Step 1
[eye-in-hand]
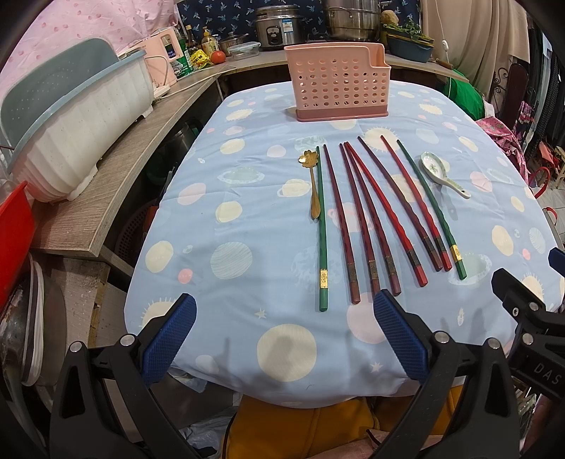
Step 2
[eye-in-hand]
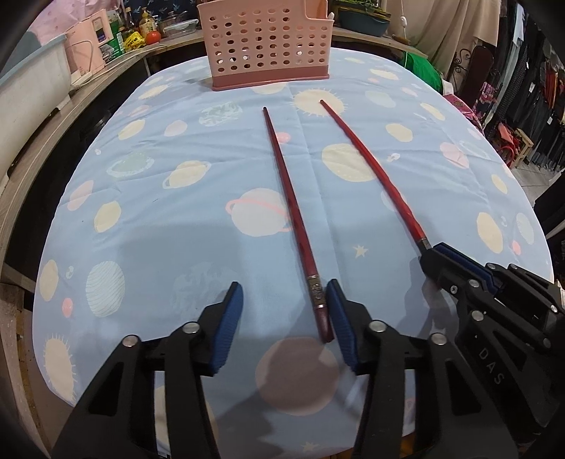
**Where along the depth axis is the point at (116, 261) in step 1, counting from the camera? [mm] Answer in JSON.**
{"result_mm": 281}

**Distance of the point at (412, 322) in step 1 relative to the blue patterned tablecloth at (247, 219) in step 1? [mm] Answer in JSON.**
{"result_mm": 214}

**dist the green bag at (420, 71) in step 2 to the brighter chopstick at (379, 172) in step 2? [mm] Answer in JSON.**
{"result_mm": 1058}

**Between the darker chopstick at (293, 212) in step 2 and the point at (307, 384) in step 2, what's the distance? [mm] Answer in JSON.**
{"result_mm": 112}

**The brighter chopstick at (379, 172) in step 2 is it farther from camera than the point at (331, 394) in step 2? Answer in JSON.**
{"result": true}

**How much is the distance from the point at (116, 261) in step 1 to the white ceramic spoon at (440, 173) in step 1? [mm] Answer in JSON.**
{"result_mm": 523}

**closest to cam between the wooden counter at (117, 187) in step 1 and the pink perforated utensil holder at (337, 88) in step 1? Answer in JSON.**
{"result": "wooden counter"}

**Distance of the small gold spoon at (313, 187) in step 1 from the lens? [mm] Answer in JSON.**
{"result_mm": 270}

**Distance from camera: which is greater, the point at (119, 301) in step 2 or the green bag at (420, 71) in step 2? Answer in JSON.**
{"result": "green bag at (420, 71) in step 2"}

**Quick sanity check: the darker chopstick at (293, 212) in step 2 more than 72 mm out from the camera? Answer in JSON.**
{"result": true}

